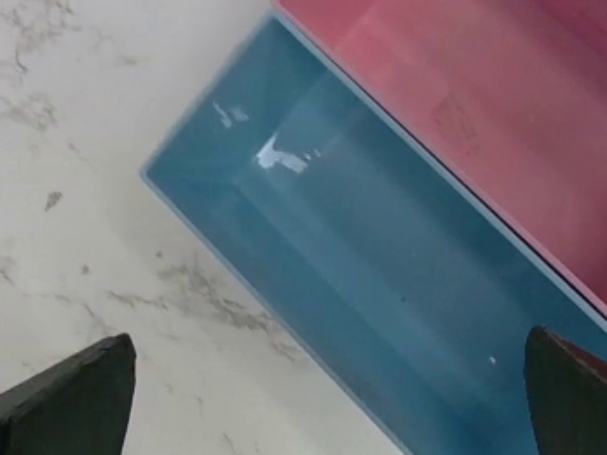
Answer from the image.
how far apart the end light-blue bin at (360, 262) and the pink bin at (569, 138)
Use a full sentence. From the end light-blue bin at (360, 262) to the pink bin at (569, 138) it is 9.8 centimetres.
If I'm looking through this camera, how far away is the pink bin at (569, 138)? Use a full sentence. From the lens, the pink bin at (569, 138) is about 26.6 centimetres away.
Say the depth of the end light-blue bin at (360, 262). Use a full sentence. The photo places the end light-blue bin at (360, 262) at a depth of 29.0 centimetres.
Camera distance of the spot at (204, 100)? Use a full sentence. From where the picture was taken, the spot at (204, 100) is about 23.7 centimetres away.
